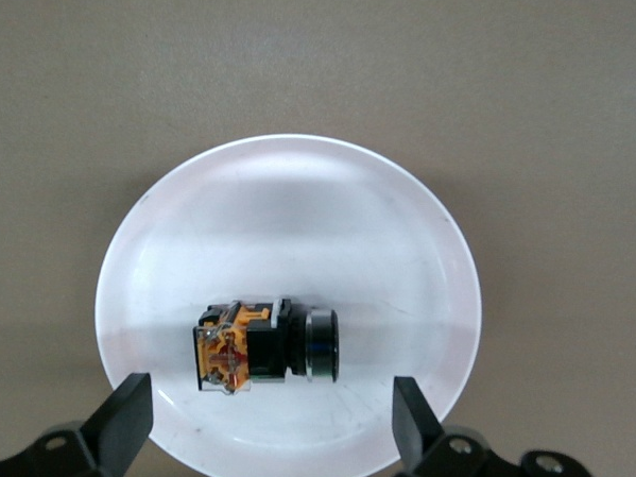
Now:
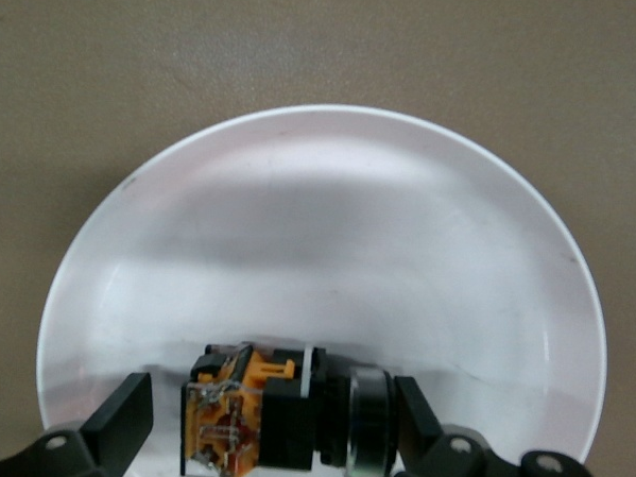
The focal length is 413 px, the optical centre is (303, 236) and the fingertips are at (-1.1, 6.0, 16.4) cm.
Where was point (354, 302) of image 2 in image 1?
[307, 264]
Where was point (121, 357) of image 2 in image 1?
[150, 320]
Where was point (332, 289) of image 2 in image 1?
[292, 257]
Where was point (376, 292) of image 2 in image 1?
[322, 256]
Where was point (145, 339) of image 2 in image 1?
[166, 306]
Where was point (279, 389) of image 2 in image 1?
[258, 326]
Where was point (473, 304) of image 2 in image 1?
[391, 258]
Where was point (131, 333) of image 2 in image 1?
[155, 302]
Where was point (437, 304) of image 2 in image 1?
[366, 260]
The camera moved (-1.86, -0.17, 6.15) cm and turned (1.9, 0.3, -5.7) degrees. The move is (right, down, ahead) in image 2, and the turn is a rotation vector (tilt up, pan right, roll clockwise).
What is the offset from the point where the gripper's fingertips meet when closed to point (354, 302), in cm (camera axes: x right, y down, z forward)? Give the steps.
In image 1: (307, 264)
Lens distortion: small
With the camera's turn undone = (307, 264) rotated by (-1.9, -0.3, 5.7) degrees = (301, 278)
Disparity in x = 301 - 354 = -53 px
Pixels from centre = 301 - 303 = -2 px
Depth = (focal length * move right - pixels from centre * move ahead) / disparity = (413 * (-1.86) - (-2) * 6.15) / (-53) = (-768.18 - (-12.3)) / (-53) = -755.88 / (-53) = 14.3 cm
Right of the camera = (x - centre x) * depth / focal length = (354 - 303) * 14.3 / 413 = 1.8 cm
Down from the camera = (y - centre y) * depth / focal length = (302 - 236) * 14.3 / 413 = 2.3 cm
Offset = (right, down, depth) - fingertips = (1.8, 2.3, 14.3) - (-1.1, 6.0, 16.4) = (2.9, -3.7, -2.1) cm
Between the fingers? no
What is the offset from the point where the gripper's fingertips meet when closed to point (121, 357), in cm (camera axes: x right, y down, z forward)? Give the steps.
In image 1: (150, 320)
Lens distortion: small
With the camera's turn undone = (150, 320) rotated by (-1.9, -0.3, 5.7) degrees = (138, 319)
Disparity in y = 319 - 357 = -38 px
Pixels from centre = 319 - 236 = 83 px
Depth = (focal length * move down - pixels from centre * move ahead) / disparity = (413 * (-0.17) - 83 * 6.15) / (-38) = (-70.21 - 510.45) / (-38) = -580.66 / (-38) = 15.3 cm
Right of the camera = (x - centre x) * depth / focal length = (121 - 303) * 15.3 / 413 = -6.7 cm
Down from the camera = (y - centre y) * depth / focal length = (357 - 236) * 15.3 / 413 = 4.5 cm
Offset = (right, down, depth) - fingertips = (-6.7, 4.5, 15.3) - (-1.1, 6.0, 16.4) = (-5.6, -1.5, -1.1) cm
Between the fingers? no
